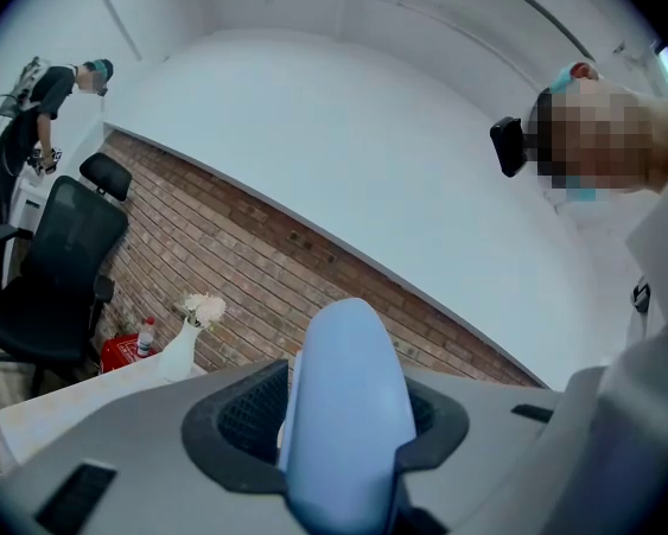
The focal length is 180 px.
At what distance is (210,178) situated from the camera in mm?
816

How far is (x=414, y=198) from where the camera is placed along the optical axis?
755 mm

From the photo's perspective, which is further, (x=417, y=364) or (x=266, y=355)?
(x=417, y=364)

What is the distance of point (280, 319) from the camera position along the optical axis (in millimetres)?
737

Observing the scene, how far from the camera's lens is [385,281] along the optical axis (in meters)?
0.83

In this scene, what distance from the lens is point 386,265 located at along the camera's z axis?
2.259 feet

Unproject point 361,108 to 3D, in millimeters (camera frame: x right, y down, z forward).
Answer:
(160, -907, 828)

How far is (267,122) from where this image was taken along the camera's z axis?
2.452 ft

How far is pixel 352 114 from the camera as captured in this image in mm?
811

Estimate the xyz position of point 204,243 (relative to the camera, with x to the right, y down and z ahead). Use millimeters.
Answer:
(-626, -119, 753)

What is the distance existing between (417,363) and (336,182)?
0.93 metres

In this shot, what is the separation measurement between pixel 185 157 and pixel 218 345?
98.7 centimetres

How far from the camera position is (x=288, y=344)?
2.367ft

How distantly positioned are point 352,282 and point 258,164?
686mm

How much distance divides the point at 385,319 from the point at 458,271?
40.7 centimetres

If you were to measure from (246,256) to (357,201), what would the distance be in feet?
1.80

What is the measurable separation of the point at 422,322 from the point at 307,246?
0.67 metres

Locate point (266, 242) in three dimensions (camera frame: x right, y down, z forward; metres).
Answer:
(-0.311, -0.116, 0.790)

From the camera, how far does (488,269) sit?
2.466 ft

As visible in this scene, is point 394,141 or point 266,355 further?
point 394,141
